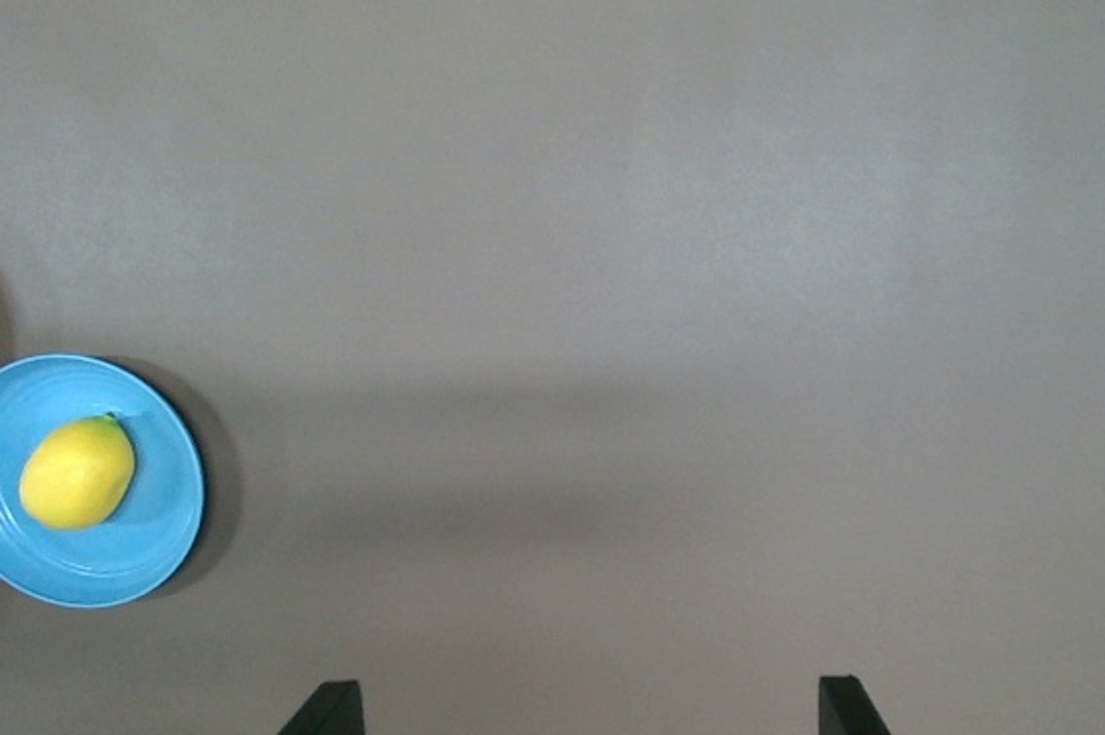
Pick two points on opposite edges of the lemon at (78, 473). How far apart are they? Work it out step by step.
Physical span ≈ 6.7 cm
Edges: (45, 439), (114, 509)
Span in the image = √((114 − 45)² + (509 − 439)²) = 98 px
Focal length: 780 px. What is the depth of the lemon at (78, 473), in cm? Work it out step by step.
Depth = focal length × physical span ÷ span in the image = 780 × 6.7 ÷ 98 = 53.3 cm
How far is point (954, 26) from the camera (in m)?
0.542
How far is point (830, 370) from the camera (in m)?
0.579
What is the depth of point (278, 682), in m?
0.628
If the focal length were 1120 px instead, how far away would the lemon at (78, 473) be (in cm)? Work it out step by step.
Depth = focal length × physical span ÷ span in the image = 1120 × 6.7 ÷ 98 = 76.6 cm
